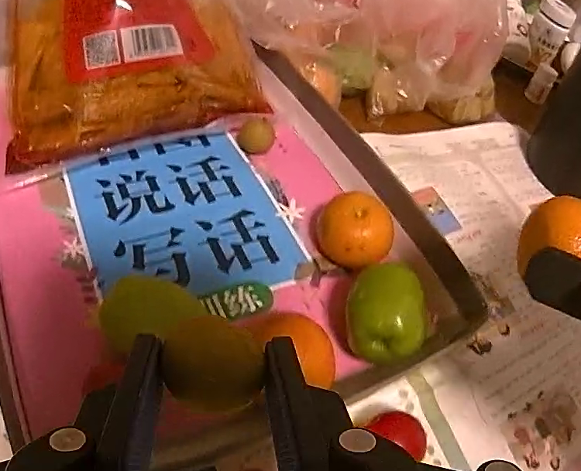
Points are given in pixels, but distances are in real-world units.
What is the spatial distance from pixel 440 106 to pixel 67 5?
1.042 ft

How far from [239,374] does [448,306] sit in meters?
0.173

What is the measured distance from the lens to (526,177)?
0.395m

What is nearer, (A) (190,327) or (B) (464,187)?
(A) (190,327)

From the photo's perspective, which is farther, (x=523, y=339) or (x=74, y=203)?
(x=523, y=339)

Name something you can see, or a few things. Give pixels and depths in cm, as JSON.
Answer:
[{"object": "green apple", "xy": [385, 312], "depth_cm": 20.1}, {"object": "orange", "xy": [563, 232], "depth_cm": 14.4}, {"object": "grey tray", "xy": [414, 230], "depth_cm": 27.0}, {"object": "snack bag", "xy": [120, 22], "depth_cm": 24.6}, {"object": "small olive-green fruit", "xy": [214, 363], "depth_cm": 10.8}]

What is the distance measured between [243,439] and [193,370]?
0.074 m

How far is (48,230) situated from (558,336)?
32.1 cm

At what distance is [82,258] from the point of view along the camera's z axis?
22.7cm

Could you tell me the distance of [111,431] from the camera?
7.9 centimetres

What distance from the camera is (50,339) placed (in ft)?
0.641

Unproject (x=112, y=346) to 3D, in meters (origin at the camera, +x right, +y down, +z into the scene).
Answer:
(-0.072, 0.046, 0.182)

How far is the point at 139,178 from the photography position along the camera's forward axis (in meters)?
0.273

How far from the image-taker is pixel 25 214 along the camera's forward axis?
0.770 feet

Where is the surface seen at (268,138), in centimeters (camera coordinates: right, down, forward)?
(-1.4, -6.3, 30.4)

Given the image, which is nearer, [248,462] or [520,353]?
[248,462]

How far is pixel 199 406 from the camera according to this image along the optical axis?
109 millimetres

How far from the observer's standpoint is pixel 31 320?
0.649ft
